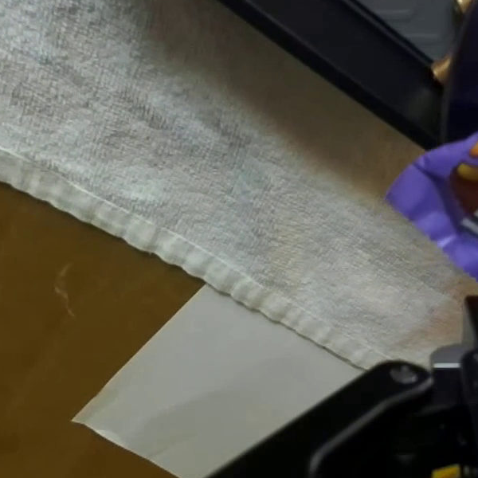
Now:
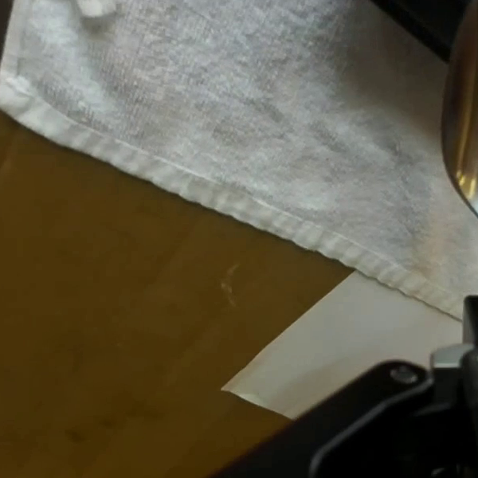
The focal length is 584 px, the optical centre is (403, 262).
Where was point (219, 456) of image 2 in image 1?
out of view
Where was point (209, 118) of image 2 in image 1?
[5, 80]
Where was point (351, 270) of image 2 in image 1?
[200, 282]
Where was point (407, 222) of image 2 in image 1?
[253, 223]
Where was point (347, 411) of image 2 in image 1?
on the gripper
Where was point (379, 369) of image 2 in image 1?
on the gripper
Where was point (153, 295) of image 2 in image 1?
out of view
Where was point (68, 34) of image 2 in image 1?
out of view
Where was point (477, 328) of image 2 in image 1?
on the gripper
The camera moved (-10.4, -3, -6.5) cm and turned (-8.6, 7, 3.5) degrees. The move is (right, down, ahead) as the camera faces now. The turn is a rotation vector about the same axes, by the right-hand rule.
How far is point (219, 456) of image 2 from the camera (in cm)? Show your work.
Same point in image 1: out of view, so can't triangulate
Depth by eye ≈ 43.9 cm
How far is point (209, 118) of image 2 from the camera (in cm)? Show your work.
Same point in image 1: (5, 80)
Lens distortion: small
With the camera's turn undone = (5, 80) rotated by (8.6, -7, -3.5) degrees = (-156, -15)
Shift in x = -156 - 209 = -365 px
Pixels from centre = -156 - 403 = -559 px
Depth = (focal length · move right - pixels from centre · move ahead) / shift = (584 · (-10.4) - (-559) · (-6.5)) / (-365) = (-6073.6 - 3633.5) / (-365) = -9707.1 / (-365) = 26.6 cm
